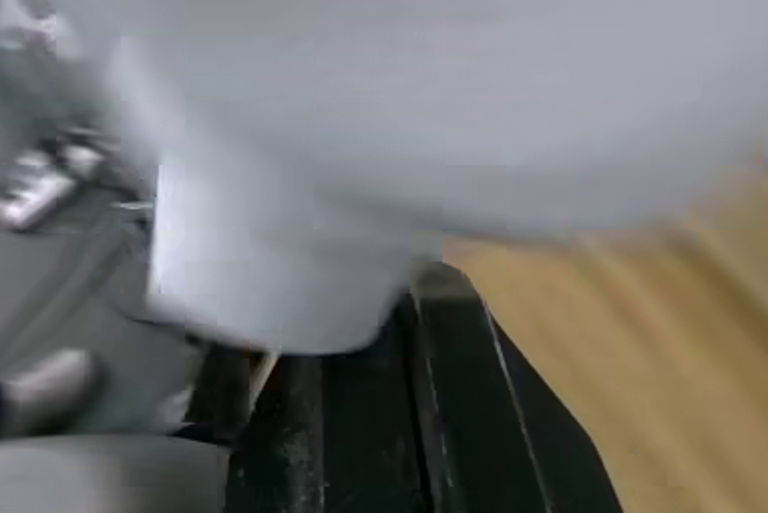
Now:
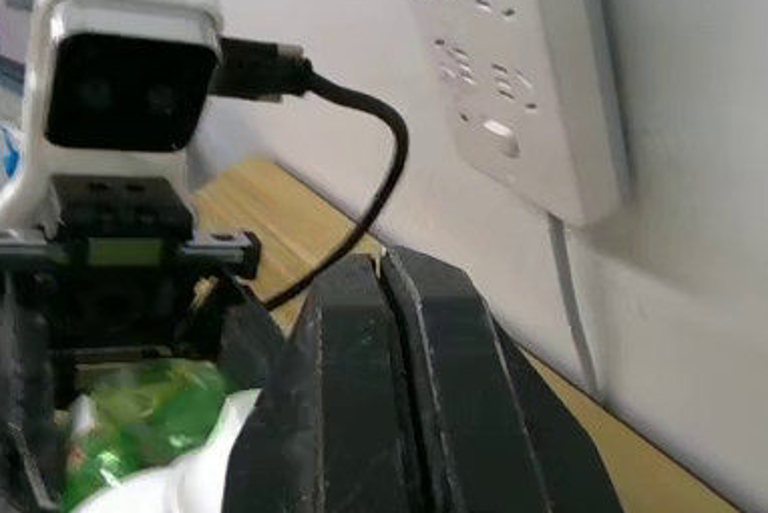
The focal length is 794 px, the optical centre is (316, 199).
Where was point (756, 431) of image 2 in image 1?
out of view
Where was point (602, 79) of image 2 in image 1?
out of view
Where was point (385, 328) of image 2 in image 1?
on the gripper
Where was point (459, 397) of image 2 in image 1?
on the gripper
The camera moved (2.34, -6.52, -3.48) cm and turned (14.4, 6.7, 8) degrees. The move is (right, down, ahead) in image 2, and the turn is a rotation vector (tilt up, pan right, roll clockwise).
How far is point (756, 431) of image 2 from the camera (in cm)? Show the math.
In image 1: out of view, so can't triangulate
Depth ≈ 34.8 cm
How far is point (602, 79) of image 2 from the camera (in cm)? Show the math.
In image 1: out of view, so can't triangulate
Depth ≈ 26.7 cm
